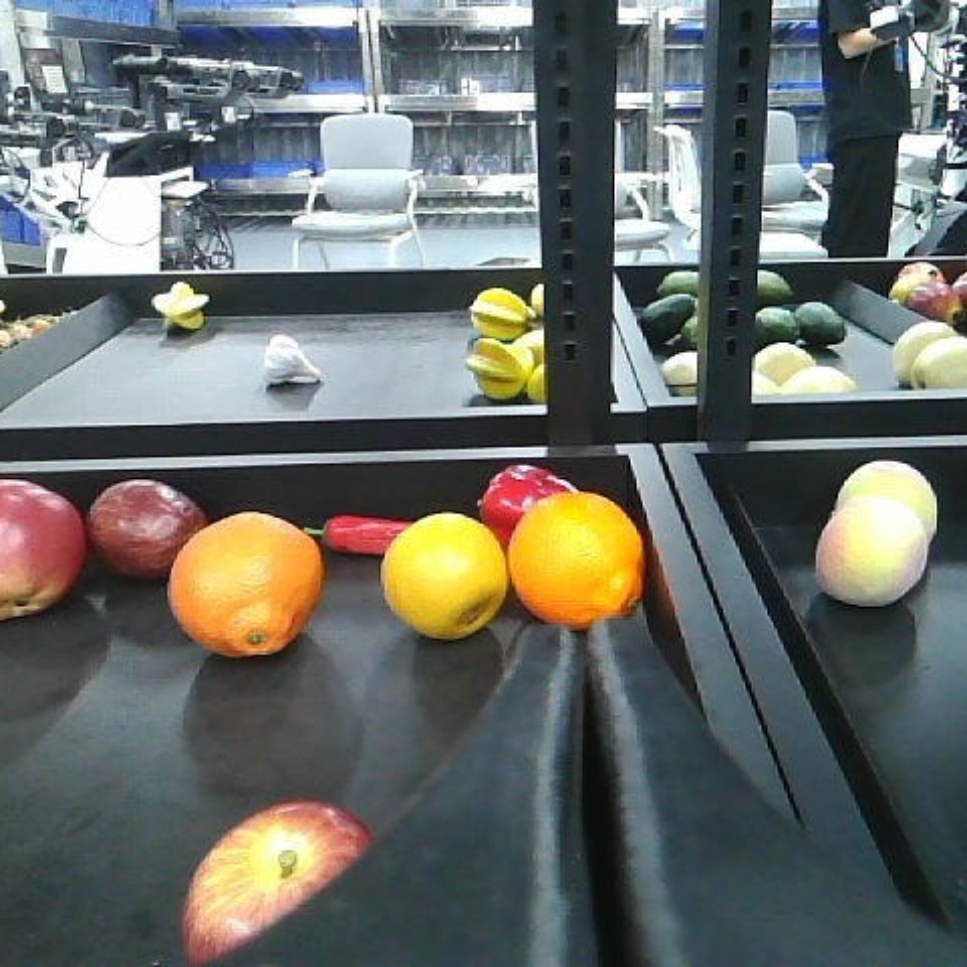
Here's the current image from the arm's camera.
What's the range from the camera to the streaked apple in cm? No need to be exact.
That's 38 centimetres.
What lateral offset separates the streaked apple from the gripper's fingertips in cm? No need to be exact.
Around 11 centimetres to the left.
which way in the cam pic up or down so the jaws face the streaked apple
Down from the camera's view.
